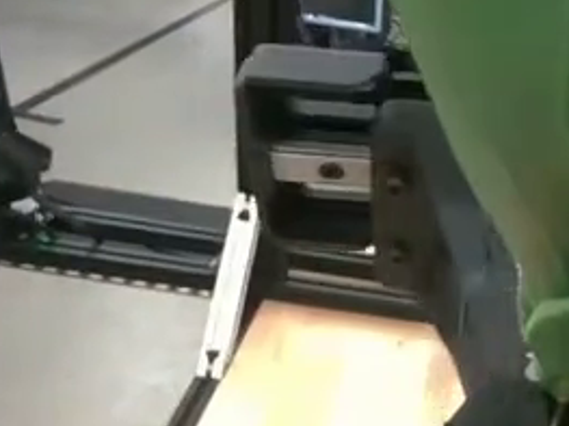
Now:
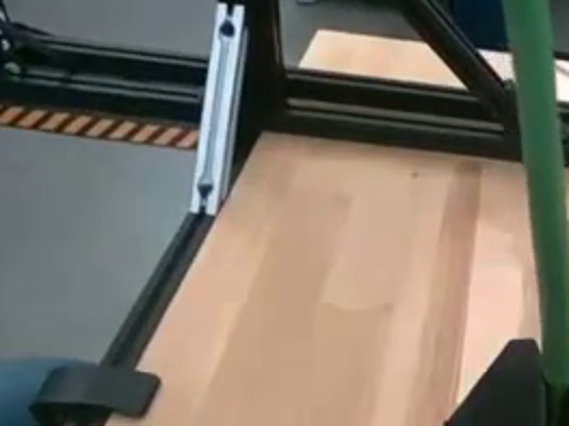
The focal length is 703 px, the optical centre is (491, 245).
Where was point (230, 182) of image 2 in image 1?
[235, 348]
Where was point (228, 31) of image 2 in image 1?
[244, 217]
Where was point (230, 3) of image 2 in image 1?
[247, 193]
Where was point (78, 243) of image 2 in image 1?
[48, 382]
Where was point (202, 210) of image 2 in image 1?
[208, 374]
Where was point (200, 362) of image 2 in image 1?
out of view
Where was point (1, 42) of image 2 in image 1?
[35, 214]
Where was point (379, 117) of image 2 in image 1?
[370, 290]
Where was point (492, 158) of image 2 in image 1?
hidden
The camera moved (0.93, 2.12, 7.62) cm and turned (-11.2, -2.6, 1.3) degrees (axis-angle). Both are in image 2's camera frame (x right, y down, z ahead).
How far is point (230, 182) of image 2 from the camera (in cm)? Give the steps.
Match in image 1: (235, 348)
Lens distortion: small
Corrected for the turn = (235, 348) rotated by (11.2, 2.6, -1.3) degrees = (274, 215)
Disparity in x = 274 − 230 = 44 px
Pixels from centre = 274 − 491 = -217 px
Depth = (focal length × move right − pixels from centre × move ahead) / disparity = (703 × 0.93 − (-217) × 7.62) / 44 = (653.79 − (-1653.54)) / 44 = 2307.33 / 44 = 52.4 cm
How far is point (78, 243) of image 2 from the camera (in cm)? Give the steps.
Match in image 1: (48, 382)
Lens distortion: small
Corrected for the turn = (48, 382) rotated by (11.2, 2.6, -1.3) degrees = (101, 250)
Disparity in x = 101 − 78 = 23 px
Pixels from centre = 101 − 491 = -390 px
Depth = (focal length × move right − pixels from centre × move ahead) / disparity = (703 × 0.93 − (-390) × 7.62) / 23 = (653.79 − (-2971.8)) / 23 = 3625.59 / 23 = 157.6 cm
